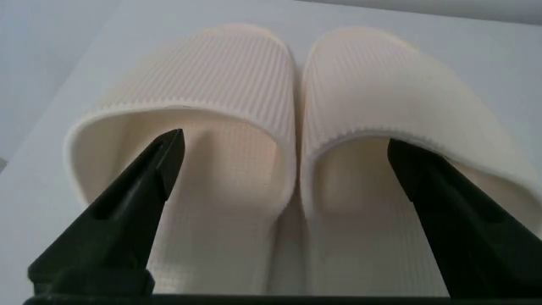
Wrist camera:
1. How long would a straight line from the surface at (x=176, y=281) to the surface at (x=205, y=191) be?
4.1cm.
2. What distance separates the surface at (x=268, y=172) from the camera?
13.9cm.
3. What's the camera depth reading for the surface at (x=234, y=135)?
14.8cm.
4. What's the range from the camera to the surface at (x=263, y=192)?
13.3cm.
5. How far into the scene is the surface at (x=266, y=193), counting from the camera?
13.3cm.
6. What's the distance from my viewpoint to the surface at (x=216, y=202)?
13.1cm.
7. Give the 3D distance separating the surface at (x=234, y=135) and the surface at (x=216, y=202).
3.8cm.
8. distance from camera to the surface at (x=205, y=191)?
13.3cm.
